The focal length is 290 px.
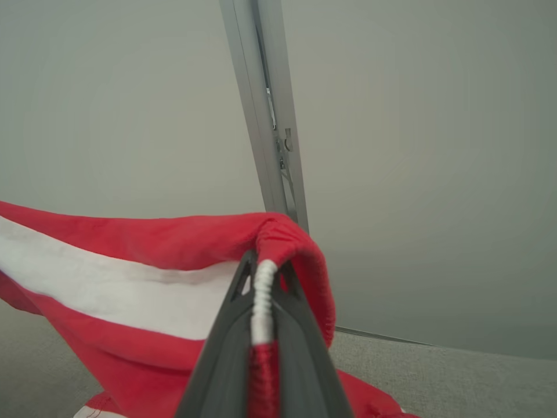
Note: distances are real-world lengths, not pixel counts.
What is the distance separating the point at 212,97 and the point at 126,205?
14.97 inches

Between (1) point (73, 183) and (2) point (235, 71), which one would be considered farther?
(1) point (73, 183)

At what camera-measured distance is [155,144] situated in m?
0.552

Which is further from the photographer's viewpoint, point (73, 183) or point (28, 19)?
point (73, 183)

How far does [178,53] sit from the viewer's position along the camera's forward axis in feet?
1.471

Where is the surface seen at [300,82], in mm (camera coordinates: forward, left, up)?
(411, -29, 175)

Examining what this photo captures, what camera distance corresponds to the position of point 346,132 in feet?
1.391

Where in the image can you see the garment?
(122, 272)

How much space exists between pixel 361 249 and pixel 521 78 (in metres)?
0.306

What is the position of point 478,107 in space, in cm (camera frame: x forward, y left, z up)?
(35.0, -23.2, 11.8)

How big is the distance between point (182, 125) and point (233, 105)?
0.112 meters

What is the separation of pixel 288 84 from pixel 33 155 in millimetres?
720

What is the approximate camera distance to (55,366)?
0.275 meters

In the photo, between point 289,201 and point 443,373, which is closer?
point 443,373

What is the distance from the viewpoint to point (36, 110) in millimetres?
633

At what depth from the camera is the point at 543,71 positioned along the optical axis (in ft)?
1.030

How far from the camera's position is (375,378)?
0.218 meters

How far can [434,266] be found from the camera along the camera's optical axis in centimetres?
46.9
